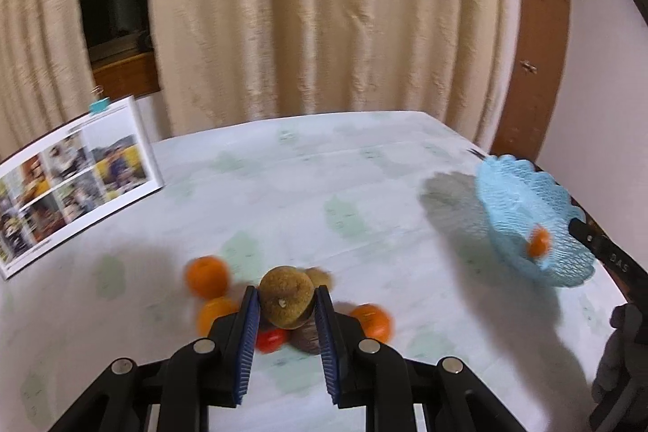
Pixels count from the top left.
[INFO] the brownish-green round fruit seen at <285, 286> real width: 2.3cm
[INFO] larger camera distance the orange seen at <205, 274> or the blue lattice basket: the blue lattice basket
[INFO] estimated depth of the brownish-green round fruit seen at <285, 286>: 11.3cm
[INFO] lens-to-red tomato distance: 19.2cm
